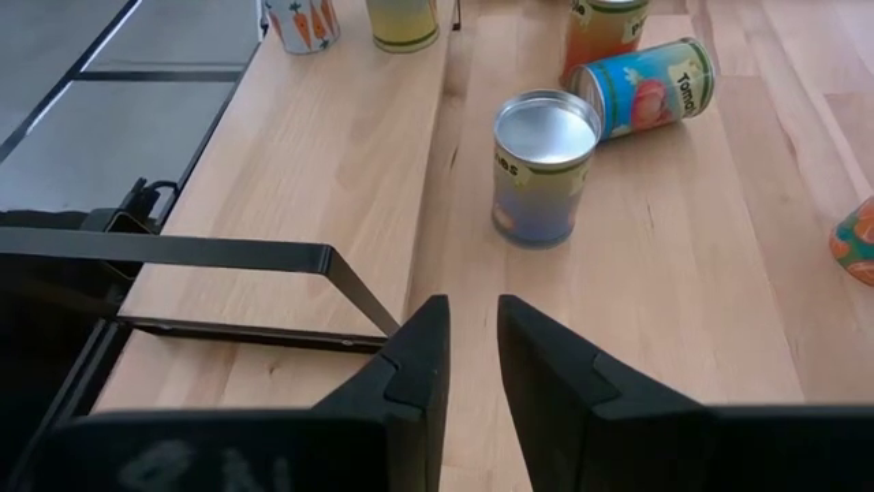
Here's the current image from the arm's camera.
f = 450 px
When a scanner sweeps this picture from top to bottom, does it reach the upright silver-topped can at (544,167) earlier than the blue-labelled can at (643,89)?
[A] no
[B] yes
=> [A] no
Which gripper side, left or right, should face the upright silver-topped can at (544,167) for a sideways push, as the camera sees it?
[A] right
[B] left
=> [A] right
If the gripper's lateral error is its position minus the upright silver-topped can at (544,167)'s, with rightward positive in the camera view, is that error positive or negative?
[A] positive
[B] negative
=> [B] negative
